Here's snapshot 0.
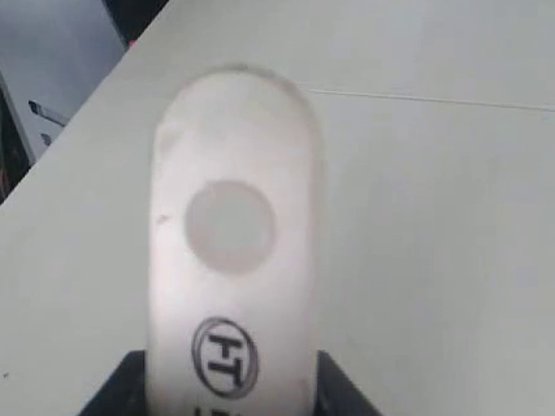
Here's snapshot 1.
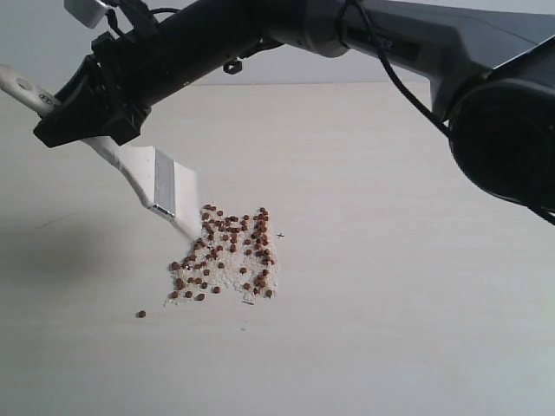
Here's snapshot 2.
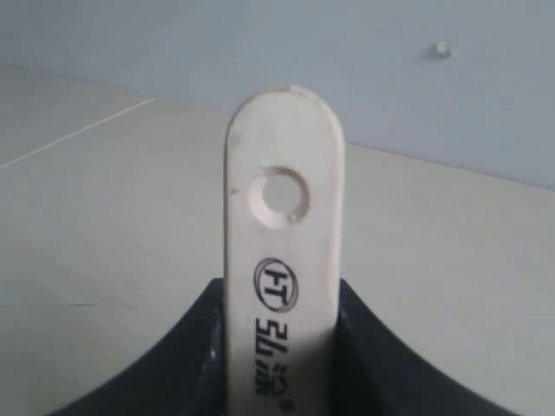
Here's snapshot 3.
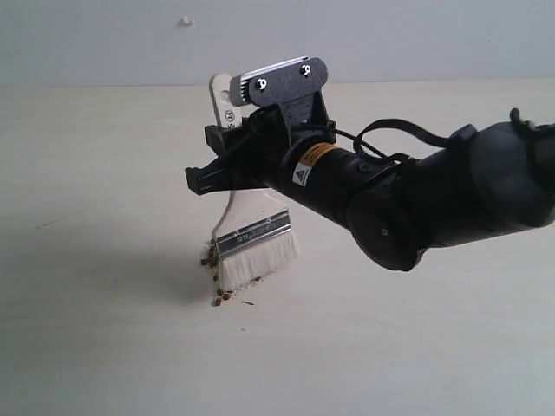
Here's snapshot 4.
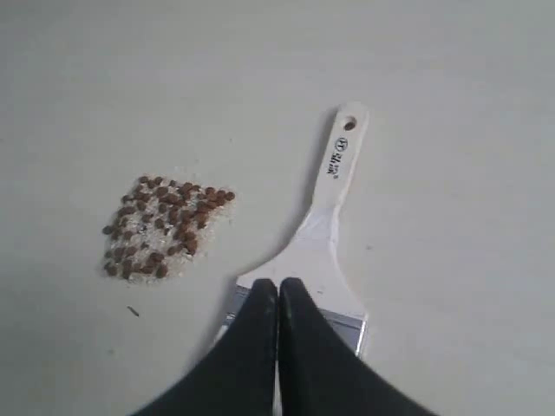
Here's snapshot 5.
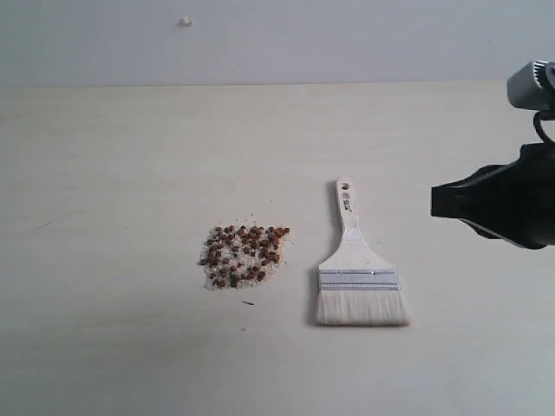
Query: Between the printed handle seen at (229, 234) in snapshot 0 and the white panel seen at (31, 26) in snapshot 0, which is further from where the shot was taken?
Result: The white panel
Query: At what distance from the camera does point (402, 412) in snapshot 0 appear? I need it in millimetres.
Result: About 359 millimetres
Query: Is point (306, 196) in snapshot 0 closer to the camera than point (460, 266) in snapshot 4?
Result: Yes
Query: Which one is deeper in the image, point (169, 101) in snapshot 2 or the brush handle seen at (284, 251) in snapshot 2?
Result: Point (169, 101) in snapshot 2
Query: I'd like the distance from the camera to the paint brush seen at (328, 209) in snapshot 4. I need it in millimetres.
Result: About 313 millimetres
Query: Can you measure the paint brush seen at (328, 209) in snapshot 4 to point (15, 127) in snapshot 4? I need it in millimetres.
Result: About 402 millimetres
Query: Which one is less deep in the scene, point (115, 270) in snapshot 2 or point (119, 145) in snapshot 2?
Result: Point (115, 270) in snapshot 2
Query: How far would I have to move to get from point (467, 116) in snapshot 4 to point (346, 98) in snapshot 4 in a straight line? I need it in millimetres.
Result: About 96 millimetres
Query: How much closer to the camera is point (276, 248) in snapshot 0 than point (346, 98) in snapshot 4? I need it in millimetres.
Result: 273 millimetres
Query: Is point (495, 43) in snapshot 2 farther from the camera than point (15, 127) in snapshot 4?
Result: No
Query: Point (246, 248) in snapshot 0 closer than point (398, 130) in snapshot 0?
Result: Yes
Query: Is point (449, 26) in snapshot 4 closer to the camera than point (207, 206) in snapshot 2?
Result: Yes
